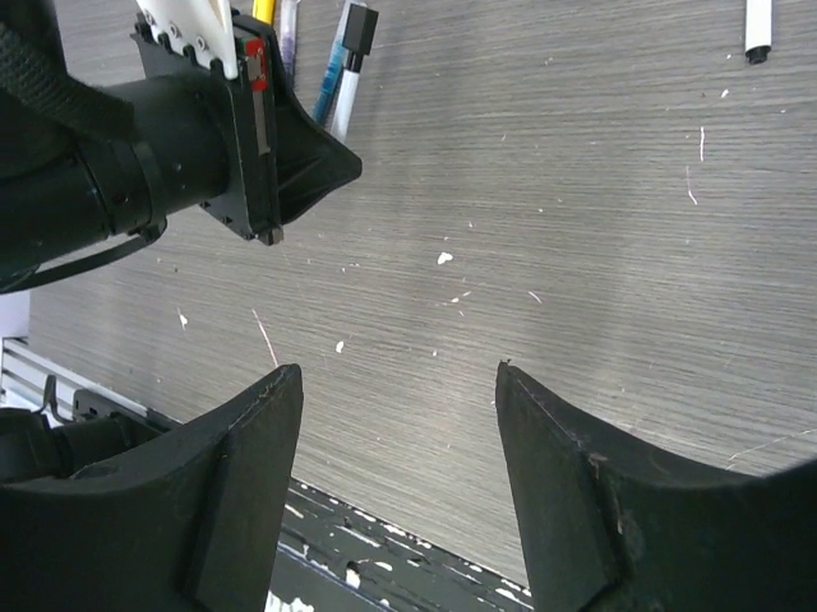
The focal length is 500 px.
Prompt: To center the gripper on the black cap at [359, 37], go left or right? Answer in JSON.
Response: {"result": "left"}

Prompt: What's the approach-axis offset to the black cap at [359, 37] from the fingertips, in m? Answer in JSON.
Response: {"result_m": 0.27}

